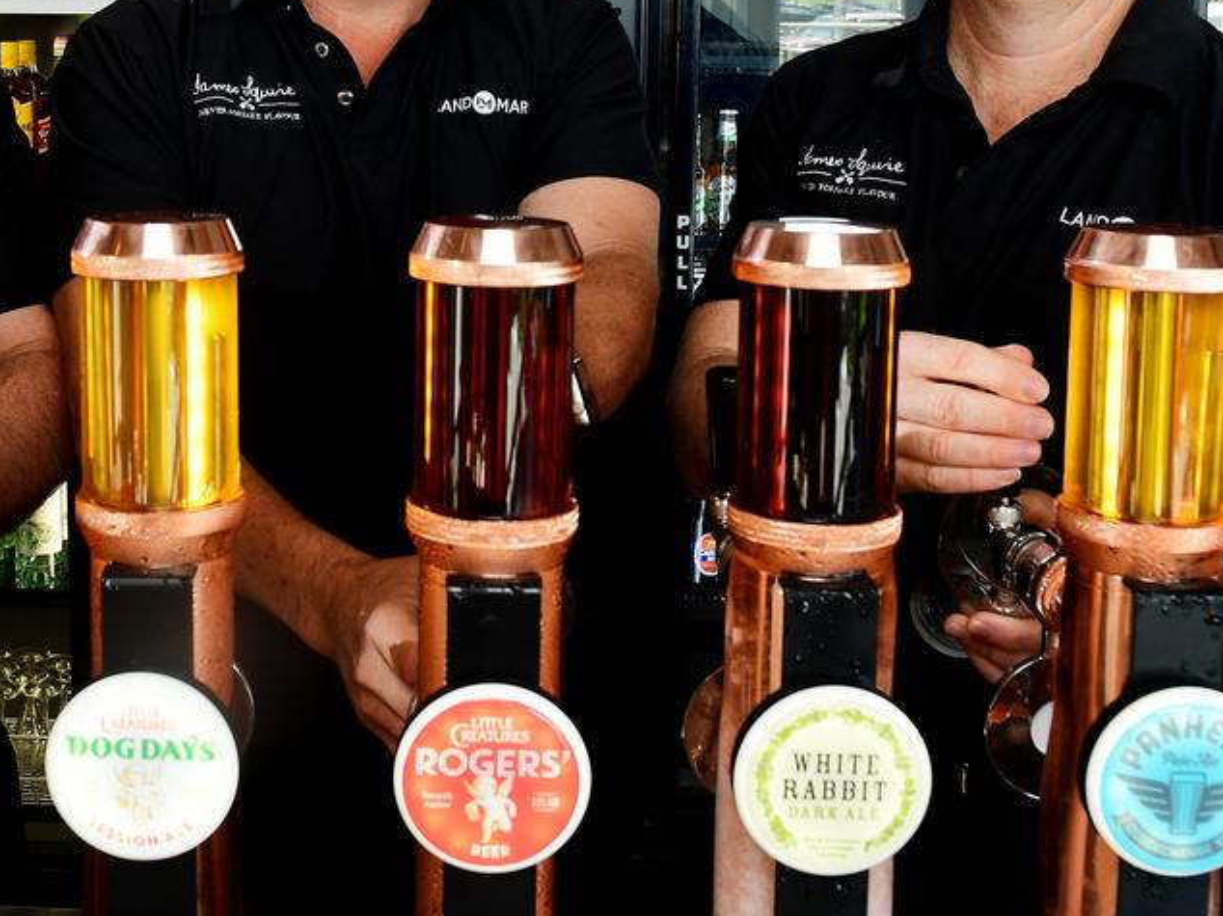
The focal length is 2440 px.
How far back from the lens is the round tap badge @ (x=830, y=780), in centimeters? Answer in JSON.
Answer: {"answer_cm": 89.9}
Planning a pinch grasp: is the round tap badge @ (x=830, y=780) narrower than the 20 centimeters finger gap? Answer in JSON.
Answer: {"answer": true}
